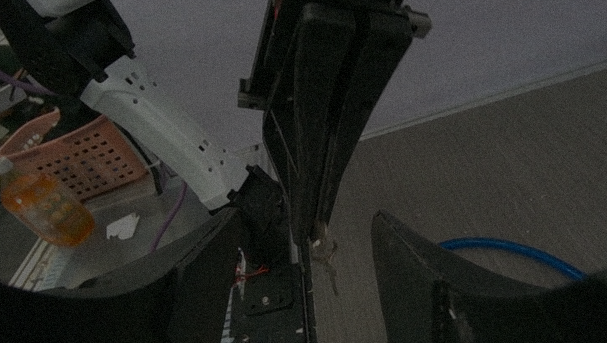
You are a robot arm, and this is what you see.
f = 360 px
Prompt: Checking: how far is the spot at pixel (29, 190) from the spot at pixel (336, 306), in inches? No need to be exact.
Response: ~23 inches.

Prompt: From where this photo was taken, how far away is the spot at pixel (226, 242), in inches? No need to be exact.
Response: ~5 inches.

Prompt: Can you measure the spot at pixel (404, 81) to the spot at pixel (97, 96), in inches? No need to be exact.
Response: ~22 inches.

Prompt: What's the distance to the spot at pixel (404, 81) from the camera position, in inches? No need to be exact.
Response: ~29 inches.

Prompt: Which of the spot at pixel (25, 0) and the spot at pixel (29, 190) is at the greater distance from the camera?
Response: The spot at pixel (29, 190).

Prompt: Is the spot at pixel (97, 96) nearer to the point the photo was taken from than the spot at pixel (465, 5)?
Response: Yep.

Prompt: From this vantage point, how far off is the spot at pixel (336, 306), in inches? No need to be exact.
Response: ~18 inches.

